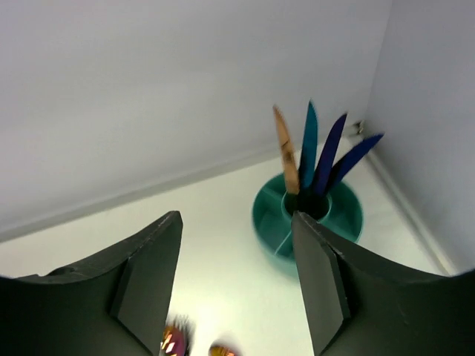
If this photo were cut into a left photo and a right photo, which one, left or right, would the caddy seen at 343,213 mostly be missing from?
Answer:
Left.
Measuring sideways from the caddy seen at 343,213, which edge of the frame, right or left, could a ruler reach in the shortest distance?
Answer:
Right.
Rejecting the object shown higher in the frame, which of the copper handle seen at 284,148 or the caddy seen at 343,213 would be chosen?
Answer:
The caddy.
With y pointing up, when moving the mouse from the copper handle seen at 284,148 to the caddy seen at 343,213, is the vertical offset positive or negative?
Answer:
Negative.
